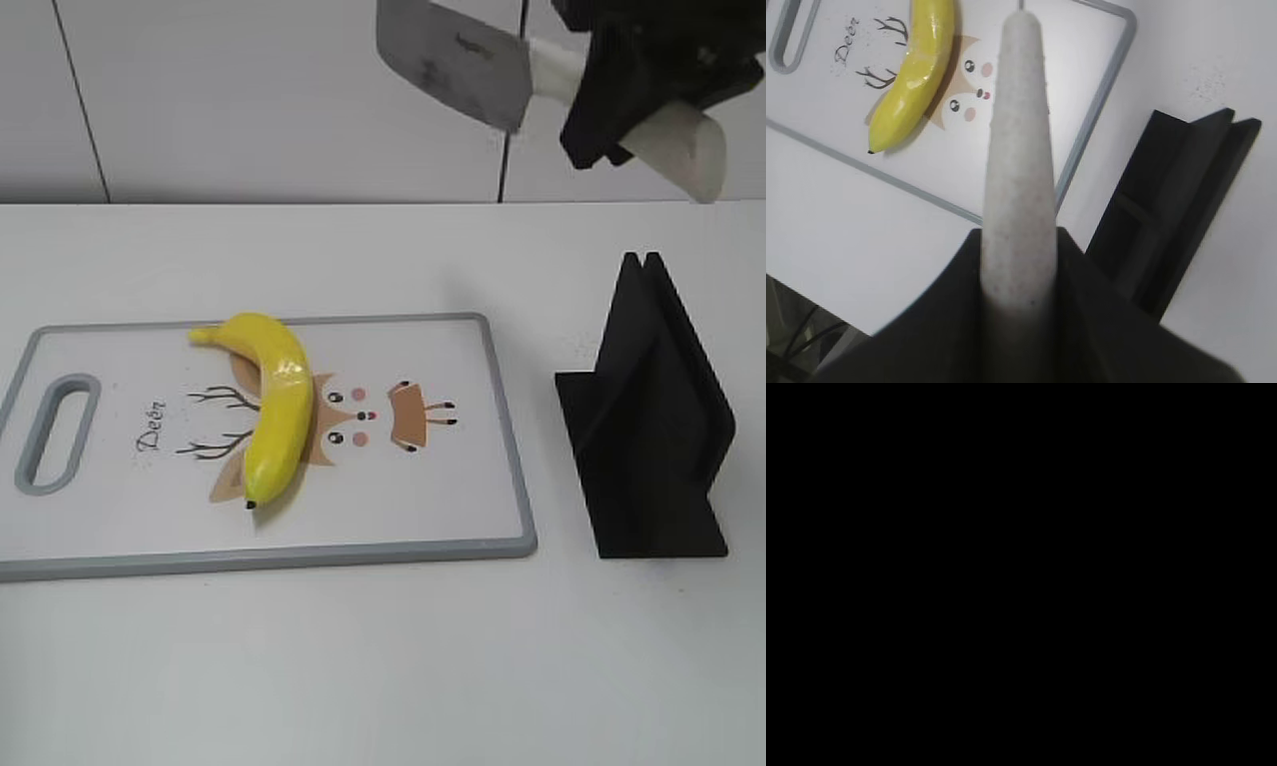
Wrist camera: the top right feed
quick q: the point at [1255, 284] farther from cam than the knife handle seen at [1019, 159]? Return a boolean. True
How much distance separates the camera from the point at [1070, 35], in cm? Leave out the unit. 33.9
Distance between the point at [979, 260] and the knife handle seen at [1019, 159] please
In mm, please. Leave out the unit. 27
